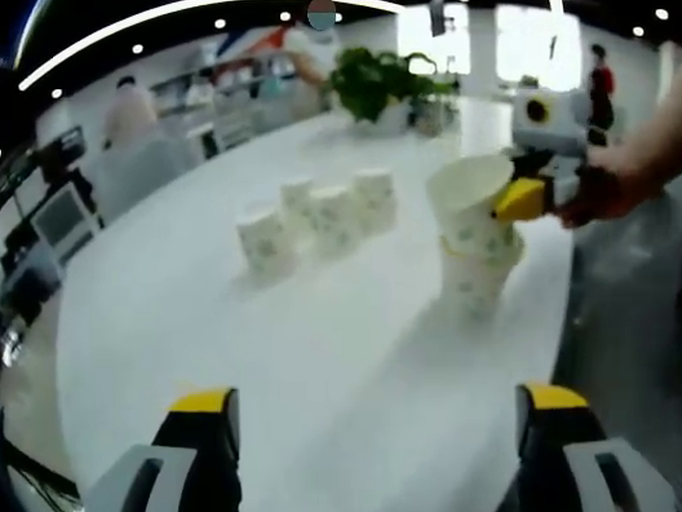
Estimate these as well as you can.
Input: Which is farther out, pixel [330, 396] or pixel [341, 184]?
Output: pixel [341, 184]
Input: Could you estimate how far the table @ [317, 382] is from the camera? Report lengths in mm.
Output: 225
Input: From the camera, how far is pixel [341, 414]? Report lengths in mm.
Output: 197
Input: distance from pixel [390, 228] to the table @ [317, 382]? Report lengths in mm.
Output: 243
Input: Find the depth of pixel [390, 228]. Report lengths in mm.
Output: 390
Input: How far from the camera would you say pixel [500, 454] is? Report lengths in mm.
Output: 140
